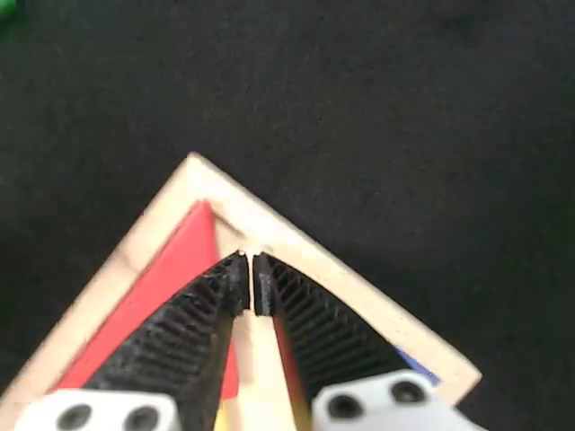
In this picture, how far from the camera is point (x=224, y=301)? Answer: 10.8 centimeters, roughly.
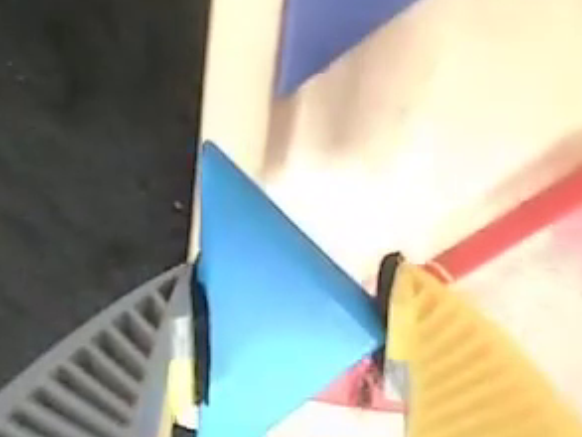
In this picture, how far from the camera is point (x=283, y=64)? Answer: 12.7 centimeters, roughly.
